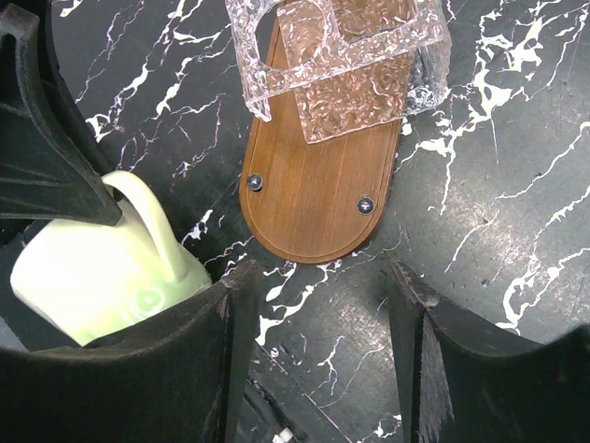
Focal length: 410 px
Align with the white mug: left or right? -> Left.
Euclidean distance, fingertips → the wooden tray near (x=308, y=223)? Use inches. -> 5 inches.
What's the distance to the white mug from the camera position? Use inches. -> 9 inches.
